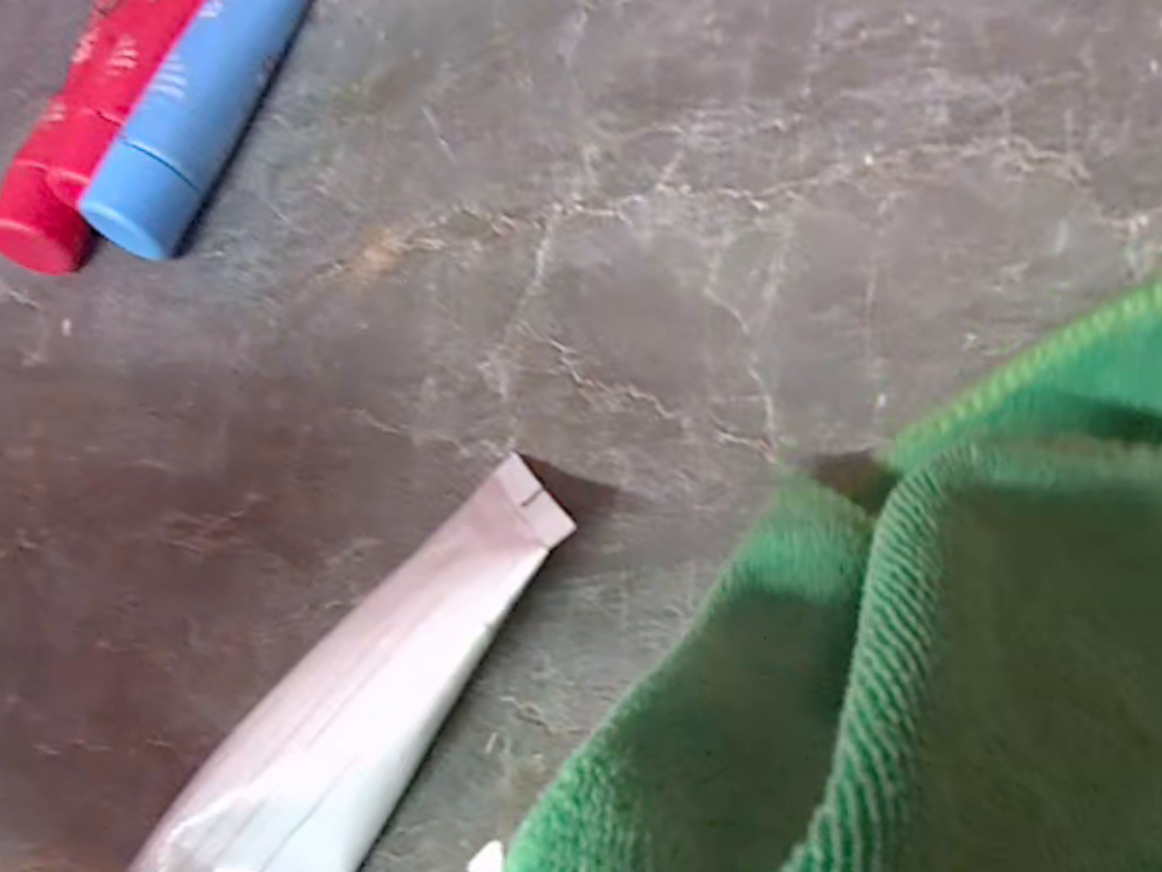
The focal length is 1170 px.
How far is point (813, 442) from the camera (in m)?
0.242
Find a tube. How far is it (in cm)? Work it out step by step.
Location: (249, 860)
Edge pixels: (238, 726), (381, 828)
Span in the image = √((381 − 238)² + (828 − 726)²) = 176 px
True span ≈ 3.8 cm
Depth = focal length × true span ÷ span in the image = 1170 × 3.8 ÷ 176 = 25.3 cm
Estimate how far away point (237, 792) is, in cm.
25.3
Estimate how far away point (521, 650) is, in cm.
26.2
